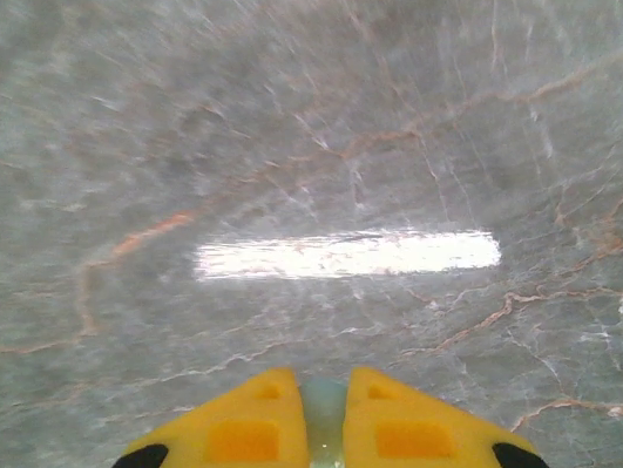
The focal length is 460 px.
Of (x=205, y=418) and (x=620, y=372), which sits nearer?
(x=205, y=418)

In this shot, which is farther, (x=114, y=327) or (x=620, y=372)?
(x=114, y=327)

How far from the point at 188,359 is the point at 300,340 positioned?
0.228ft

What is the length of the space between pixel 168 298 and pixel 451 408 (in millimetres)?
199

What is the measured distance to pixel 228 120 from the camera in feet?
0.64

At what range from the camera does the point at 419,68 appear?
17.2cm

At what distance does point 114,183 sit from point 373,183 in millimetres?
124

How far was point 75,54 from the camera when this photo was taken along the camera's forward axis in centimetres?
19.8

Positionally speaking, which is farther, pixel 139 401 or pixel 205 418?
pixel 139 401

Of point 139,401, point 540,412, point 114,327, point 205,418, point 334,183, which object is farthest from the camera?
point 139,401

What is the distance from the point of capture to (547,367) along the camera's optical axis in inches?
8.52

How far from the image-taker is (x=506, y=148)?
6.98 inches

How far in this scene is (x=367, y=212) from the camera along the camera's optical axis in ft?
0.66

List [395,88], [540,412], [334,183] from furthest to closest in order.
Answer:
[540,412], [334,183], [395,88]

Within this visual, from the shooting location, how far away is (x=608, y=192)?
176 millimetres

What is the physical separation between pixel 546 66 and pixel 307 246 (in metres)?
0.12

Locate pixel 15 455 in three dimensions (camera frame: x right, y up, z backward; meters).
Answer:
(-0.212, -0.159, -0.339)

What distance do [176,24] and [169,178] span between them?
6.8 cm

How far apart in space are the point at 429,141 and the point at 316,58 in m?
0.06

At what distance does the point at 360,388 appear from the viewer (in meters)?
0.08

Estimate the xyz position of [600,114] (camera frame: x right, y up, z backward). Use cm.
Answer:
(10.8, 4.5, -16.5)

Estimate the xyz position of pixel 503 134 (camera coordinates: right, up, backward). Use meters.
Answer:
(0.075, 0.039, -0.175)

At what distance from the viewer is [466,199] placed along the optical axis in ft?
0.62
